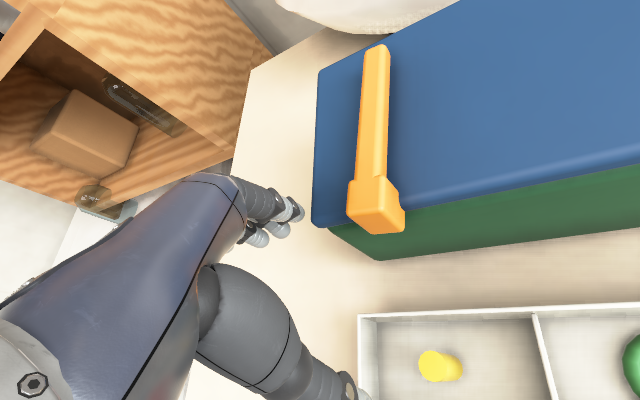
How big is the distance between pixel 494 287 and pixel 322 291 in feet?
0.471

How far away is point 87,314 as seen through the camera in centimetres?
6.4

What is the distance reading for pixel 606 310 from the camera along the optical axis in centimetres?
16.8

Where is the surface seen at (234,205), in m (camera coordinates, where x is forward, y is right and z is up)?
(0.125, -0.034, -0.002)

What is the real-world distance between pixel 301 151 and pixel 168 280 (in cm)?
32.8

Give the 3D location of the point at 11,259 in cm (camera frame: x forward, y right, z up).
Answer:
(129.2, -124.7, -24.0)

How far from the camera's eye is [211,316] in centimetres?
9.0

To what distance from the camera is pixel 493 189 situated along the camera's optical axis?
0.156 meters

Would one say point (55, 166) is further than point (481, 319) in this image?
Yes

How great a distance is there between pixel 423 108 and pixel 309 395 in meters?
0.161

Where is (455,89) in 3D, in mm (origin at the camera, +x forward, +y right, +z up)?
(184, 78, 64)

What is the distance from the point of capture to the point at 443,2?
29.0cm

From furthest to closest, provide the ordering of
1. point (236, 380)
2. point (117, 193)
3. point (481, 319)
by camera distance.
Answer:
point (117, 193), point (481, 319), point (236, 380)

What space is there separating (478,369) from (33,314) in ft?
0.752

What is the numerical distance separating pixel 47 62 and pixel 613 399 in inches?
57.30

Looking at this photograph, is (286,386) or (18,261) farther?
(18,261)

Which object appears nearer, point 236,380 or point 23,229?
point 236,380

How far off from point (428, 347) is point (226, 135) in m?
0.650

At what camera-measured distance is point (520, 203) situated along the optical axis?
16.8cm

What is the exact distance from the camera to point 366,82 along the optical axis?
0.655ft

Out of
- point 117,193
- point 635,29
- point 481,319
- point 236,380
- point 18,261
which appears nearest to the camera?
point 236,380

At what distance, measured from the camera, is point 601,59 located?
0.147 m

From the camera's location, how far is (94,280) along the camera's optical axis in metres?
0.070
